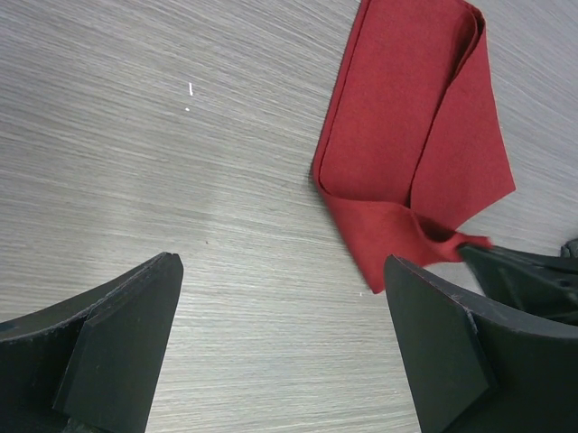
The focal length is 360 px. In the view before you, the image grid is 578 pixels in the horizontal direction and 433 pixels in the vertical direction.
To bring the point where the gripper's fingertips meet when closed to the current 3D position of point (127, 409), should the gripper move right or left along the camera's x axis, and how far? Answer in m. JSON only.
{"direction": "left", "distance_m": 0.042}

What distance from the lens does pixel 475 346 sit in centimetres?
7.8

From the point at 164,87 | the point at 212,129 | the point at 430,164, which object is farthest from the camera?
the point at 430,164

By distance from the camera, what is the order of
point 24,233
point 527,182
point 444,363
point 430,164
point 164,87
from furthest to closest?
1. point 527,182
2. point 430,164
3. point 164,87
4. point 24,233
5. point 444,363

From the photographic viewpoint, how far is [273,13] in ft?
1.090

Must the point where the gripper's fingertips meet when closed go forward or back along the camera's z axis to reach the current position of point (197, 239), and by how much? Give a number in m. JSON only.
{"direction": "forward", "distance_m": 0.163}

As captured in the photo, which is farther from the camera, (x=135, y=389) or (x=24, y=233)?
(x=24, y=233)

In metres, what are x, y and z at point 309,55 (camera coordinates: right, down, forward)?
(0.019, -0.163, 0.353)

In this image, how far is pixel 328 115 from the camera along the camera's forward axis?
0.367 m

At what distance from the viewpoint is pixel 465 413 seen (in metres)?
0.083

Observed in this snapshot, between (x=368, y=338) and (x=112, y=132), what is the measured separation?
33.8 cm

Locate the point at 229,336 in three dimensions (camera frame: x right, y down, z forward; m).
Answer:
(-0.056, 0.110, 0.332)

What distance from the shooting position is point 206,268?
31.8 centimetres

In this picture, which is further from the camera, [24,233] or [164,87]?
[164,87]

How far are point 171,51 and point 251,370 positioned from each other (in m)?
0.298

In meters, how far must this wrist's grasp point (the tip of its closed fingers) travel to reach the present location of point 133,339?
0.065

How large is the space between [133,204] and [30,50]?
0.128 m

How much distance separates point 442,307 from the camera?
3.69 inches

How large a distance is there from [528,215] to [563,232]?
11.3 centimetres

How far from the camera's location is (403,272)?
12.5cm

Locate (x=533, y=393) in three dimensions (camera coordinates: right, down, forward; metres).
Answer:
(0.043, 0.031, 0.062)

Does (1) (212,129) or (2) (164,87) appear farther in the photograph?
(1) (212,129)

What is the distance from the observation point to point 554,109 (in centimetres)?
56.6

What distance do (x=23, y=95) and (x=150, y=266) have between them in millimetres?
216

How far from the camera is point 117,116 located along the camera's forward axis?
0.908ft

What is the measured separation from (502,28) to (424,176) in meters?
0.260

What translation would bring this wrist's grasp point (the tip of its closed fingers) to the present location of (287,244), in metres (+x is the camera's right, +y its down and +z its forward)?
(0.001, 0.008, 0.205)
